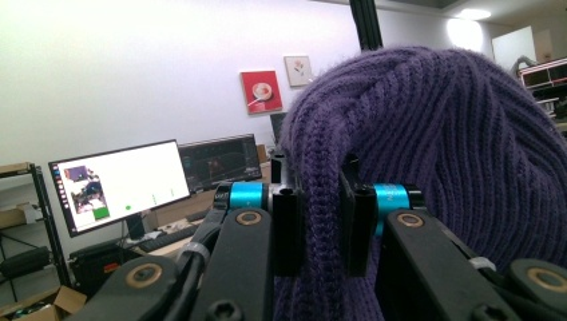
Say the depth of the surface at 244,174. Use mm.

2011 mm

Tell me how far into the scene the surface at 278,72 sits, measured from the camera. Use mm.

3701 mm

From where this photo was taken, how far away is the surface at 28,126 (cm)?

239.5 cm

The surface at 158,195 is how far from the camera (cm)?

162.1 cm

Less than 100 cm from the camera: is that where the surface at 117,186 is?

no

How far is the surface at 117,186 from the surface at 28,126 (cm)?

160.9 cm

